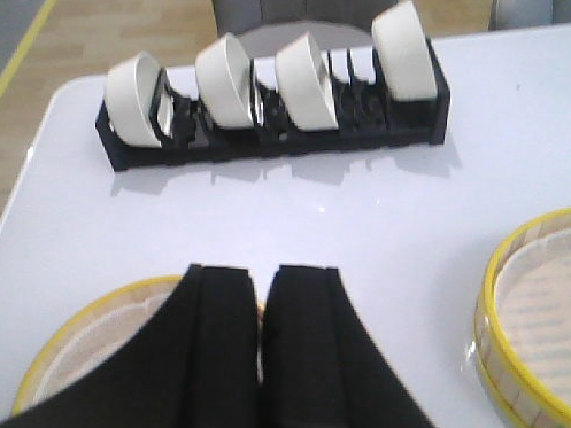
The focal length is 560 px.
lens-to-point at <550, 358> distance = 46 centimetres.
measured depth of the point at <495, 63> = 77 centimetres.
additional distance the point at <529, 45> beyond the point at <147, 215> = 16 centimetres.
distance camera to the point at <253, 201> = 64 centimetres.
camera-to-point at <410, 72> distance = 61 centimetres.
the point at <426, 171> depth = 65 centimetres.
